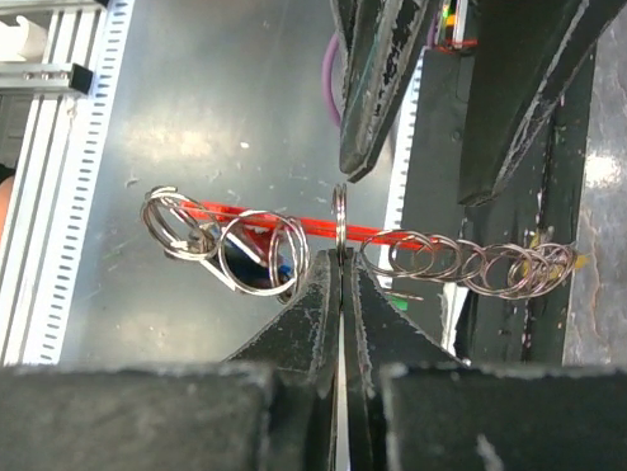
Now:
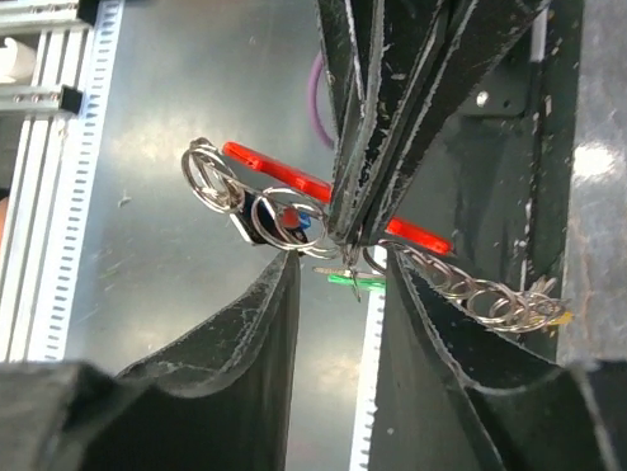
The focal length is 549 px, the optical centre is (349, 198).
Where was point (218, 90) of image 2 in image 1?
[230, 73]
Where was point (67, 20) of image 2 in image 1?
[80, 0]
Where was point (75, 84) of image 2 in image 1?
[86, 63]
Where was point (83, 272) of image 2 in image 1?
[86, 252]
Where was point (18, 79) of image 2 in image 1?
[28, 57]
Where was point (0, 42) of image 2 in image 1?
[12, 20]
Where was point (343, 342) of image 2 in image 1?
hidden
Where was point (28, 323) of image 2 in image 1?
[30, 302]
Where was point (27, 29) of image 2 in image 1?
[39, 8]
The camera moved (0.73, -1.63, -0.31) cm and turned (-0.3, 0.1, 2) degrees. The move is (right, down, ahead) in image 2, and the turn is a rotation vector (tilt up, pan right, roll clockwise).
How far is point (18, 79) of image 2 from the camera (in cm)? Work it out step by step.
Match in image 1: (28, 57)
Lens distortion: small
Corrected for the turn = (28, 57) rotated by (0.3, -0.1, -2) degrees = (22, 65)
Disparity in y = 65 − 79 = -14 px
Pixels from centre = 65 − 198 = -133 px
Depth = (focal length × move down − pixels from centre × move ahead) ÷ disparity = (549 × (-1.63) − (-133) × (-0.31)) ÷ (-14) = (-894.87 − 41.23) ÷ (-14) = -936.1 ÷ (-14) = 66.9 cm
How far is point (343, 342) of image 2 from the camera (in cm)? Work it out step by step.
Match in image 1: hidden, so can't triangulate
Depth by eye ≈ 48.3 cm
